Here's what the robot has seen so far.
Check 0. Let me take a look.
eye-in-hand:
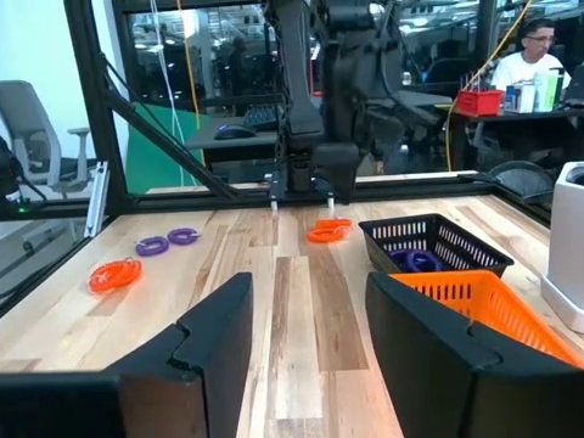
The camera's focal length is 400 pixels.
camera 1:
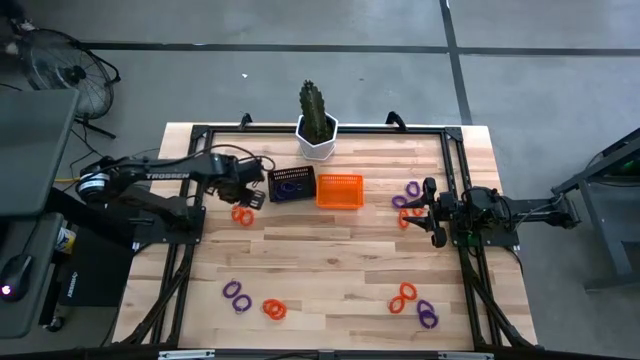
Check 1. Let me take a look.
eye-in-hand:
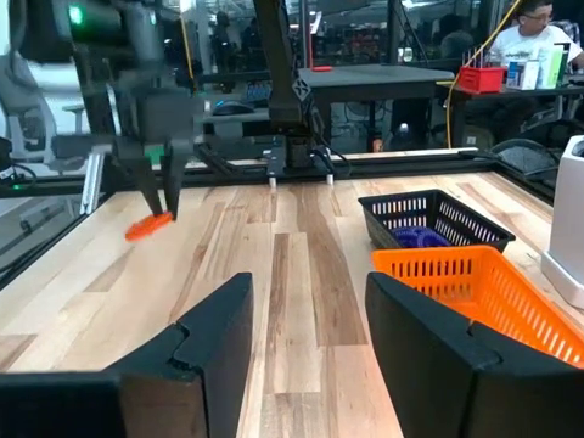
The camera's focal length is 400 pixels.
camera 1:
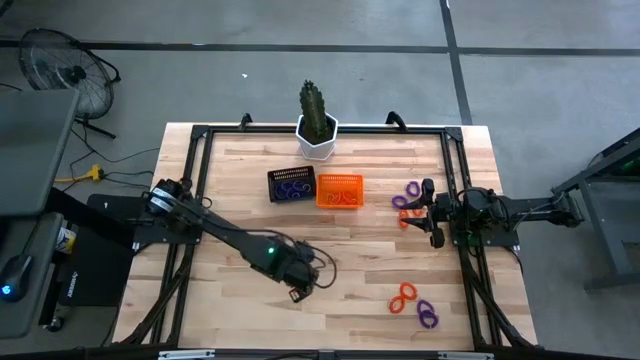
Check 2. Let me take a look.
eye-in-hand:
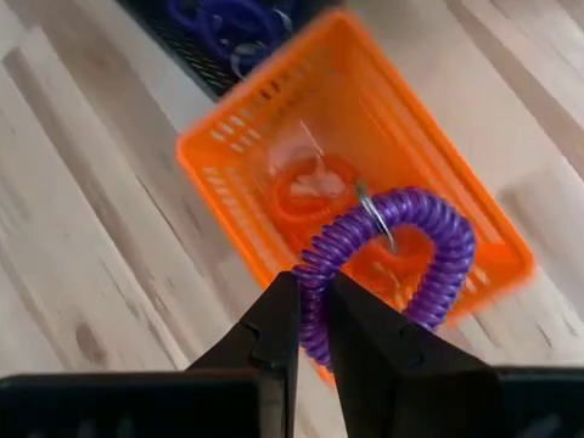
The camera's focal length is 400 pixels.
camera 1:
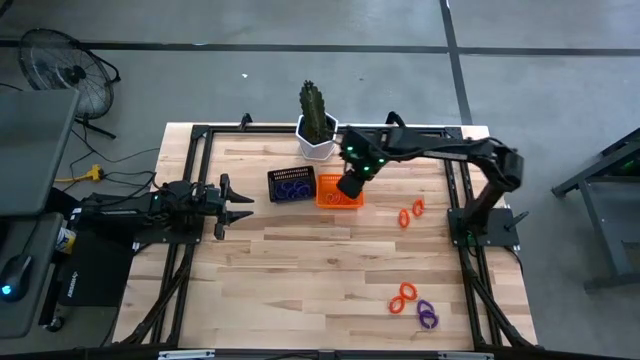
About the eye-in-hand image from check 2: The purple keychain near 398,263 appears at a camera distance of 22.3 centimeters.
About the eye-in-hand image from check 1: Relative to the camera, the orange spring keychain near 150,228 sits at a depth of 41.0 centimeters.
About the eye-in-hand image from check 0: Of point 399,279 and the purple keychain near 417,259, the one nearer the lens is point 399,279.
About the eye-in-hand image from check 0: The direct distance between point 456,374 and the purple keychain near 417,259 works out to 43.5 centimeters.
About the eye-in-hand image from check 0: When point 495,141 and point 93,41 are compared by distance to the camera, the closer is point 93,41.
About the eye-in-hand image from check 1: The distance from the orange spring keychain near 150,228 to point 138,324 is 9.8 centimeters.
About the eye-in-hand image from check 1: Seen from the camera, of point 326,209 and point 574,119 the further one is point 574,119.
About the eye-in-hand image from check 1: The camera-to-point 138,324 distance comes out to 38.1 centimeters.
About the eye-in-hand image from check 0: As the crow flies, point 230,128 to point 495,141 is 207.2 centimeters.
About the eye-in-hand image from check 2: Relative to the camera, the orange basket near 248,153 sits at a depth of 24.8 centimeters.
